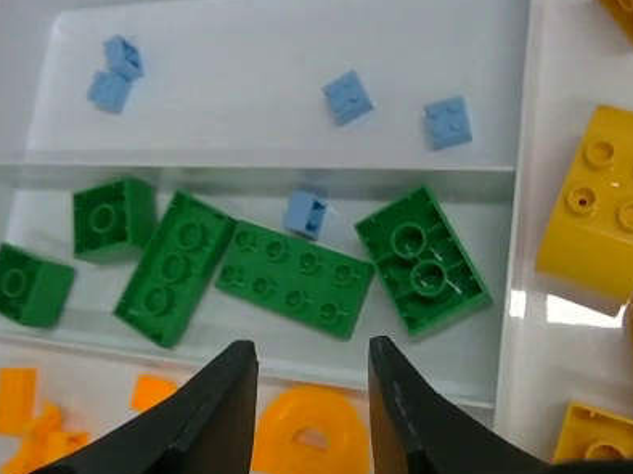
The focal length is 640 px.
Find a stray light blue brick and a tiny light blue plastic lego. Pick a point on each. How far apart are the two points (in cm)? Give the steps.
Stray light blue brick: pixel (304, 217), depth ≈ 25.9 cm
Tiny light blue plastic lego: pixel (347, 95), depth ≈ 26.8 cm
Gap in the image plane ≈ 5.5 cm
Depth gap = 26.8 − 25.9 = 0.9 cm
Total distance = √(gap in the image plane² + depth gap²) = √(5.5² + 0.9²) = 5.6 cm
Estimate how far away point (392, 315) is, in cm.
25.3
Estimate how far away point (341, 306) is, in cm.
24.8
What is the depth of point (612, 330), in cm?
22.7
